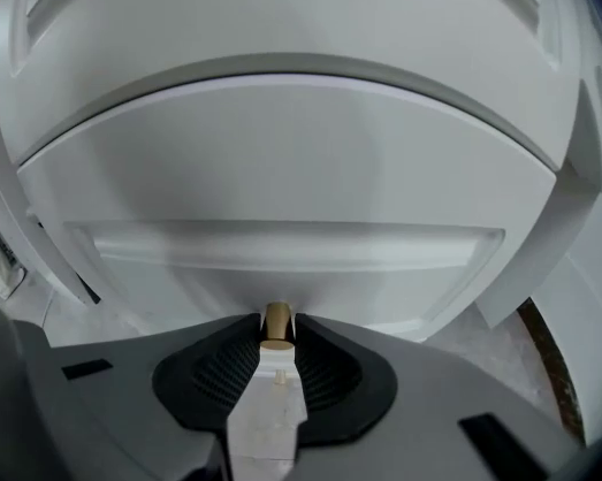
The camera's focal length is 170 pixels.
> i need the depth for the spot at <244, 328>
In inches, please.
I'd say 3.3 in.
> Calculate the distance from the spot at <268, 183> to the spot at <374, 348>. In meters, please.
Close to 0.080 m.
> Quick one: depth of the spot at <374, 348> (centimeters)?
6.7 cm from the camera.
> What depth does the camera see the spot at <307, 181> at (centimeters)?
It's 5.7 cm away.
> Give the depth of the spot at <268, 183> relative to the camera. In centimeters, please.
Close to 5.8 cm.
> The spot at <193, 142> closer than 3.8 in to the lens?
yes
